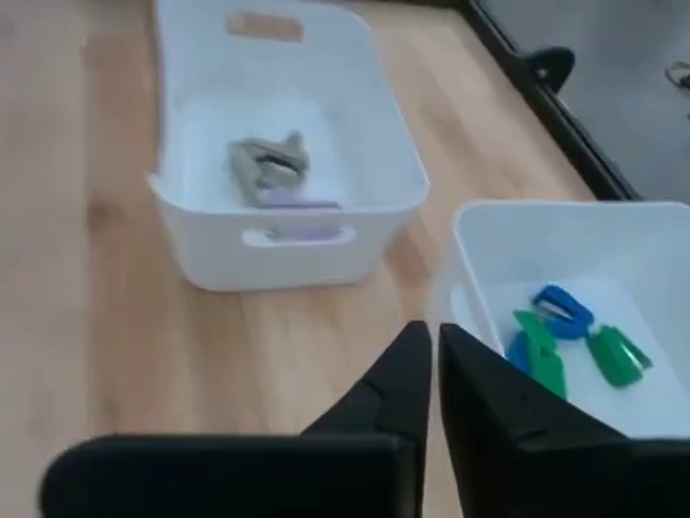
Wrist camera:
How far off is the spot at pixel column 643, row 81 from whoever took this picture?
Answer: Along the camera's viewing axis, the spot at pixel column 643, row 81 is 2581 millimeters out.
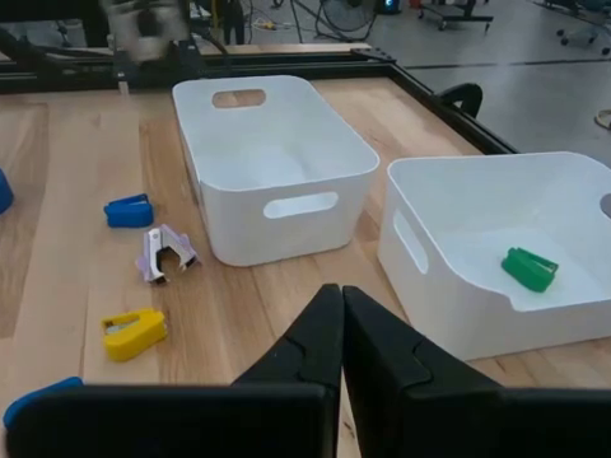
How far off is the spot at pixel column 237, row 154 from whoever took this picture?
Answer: Along the camera's viewing axis, the spot at pixel column 237, row 154 is 462 millimeters out.
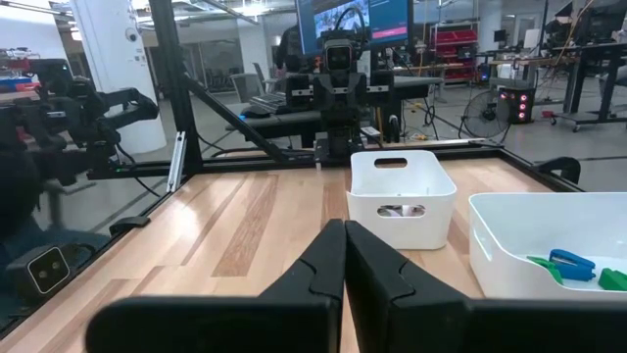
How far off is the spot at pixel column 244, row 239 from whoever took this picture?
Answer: Along the camera's viewing axis, the spot at pixel column 244, row 239 is 477 millimeters out.
